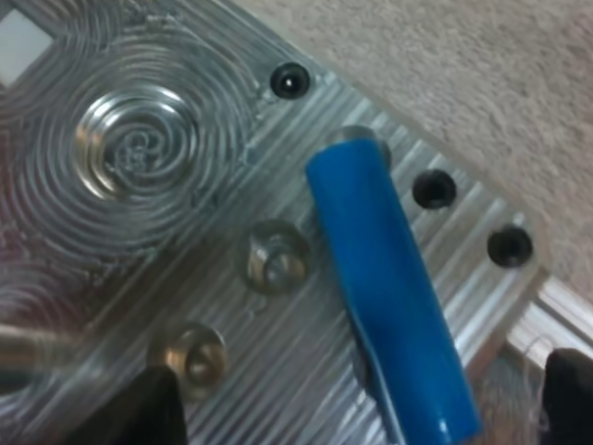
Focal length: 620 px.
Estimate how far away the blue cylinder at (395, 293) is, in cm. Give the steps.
Physical span ≈ 1.9 cm
Opposite edges: (348, 310), (430, 281)
Span in pixels = √((430 - 348)² + (310 - 281)²) = 87 px
Depth = focal length × physical span / span in pixels = 620 × 1.9 / 87 = 13.5 cm
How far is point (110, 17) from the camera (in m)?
0.167
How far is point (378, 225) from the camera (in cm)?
13.5
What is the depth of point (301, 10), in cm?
23.0
